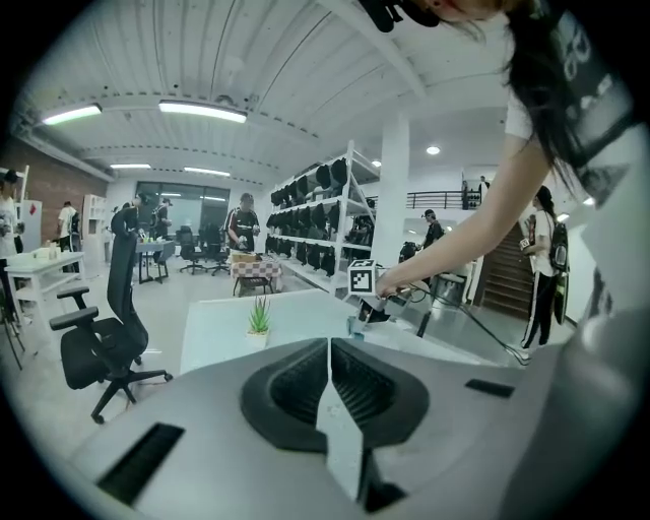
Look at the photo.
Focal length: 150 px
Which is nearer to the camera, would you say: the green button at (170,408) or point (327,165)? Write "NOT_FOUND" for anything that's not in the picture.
NOT_FOUND
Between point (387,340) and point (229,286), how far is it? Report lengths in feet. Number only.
9.5
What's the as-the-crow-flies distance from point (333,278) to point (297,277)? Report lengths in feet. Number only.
6.6
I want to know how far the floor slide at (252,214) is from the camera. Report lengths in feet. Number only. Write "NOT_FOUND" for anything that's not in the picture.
NOT_FOUND
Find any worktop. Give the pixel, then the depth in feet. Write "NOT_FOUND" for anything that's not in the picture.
(212,335), 1.1 feet
